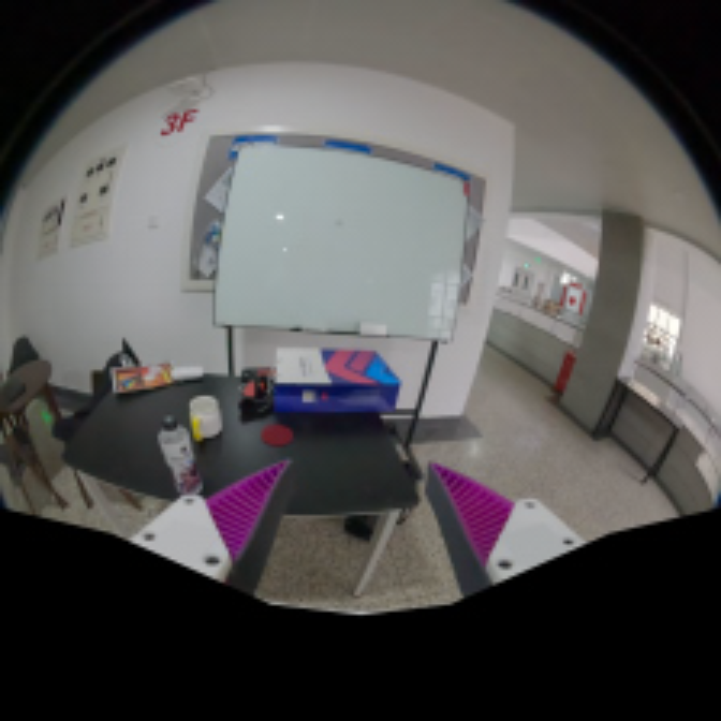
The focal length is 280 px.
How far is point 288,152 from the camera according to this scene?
104.1cm

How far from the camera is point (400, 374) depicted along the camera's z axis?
2012 millimetres

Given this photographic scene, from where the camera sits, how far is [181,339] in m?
1.599

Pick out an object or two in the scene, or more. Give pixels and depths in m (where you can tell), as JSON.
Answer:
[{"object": "small bottle", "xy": [178, 452], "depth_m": 0.428}, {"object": "blue box", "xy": [339, 394], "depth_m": 0.892}, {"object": "dark chair", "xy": [24, 384]}, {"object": "dark table", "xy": [226, 452], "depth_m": 0.639}, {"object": "large whiteboard", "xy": [342, 239], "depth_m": 1.220}]

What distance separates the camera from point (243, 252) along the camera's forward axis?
1135 millimetres

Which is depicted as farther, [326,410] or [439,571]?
[439,571]

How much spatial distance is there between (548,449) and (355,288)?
2.325m

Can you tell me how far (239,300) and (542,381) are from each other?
436.9cm

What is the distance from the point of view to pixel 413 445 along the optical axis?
205.9 cm

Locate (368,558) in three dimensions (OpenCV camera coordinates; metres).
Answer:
(0.025, 0.665, 0.768)

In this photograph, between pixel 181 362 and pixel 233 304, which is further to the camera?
pixel 181 362

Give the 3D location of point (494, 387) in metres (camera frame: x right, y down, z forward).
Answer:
(1.693, 0.358, 3.299)

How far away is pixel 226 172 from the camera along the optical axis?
1.243 meters

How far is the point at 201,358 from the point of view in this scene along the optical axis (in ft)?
5.510

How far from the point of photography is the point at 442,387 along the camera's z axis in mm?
2210

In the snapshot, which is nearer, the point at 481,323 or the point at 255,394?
the point at 255,394

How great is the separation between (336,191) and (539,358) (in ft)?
13.842

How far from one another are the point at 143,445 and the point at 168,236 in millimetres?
1407
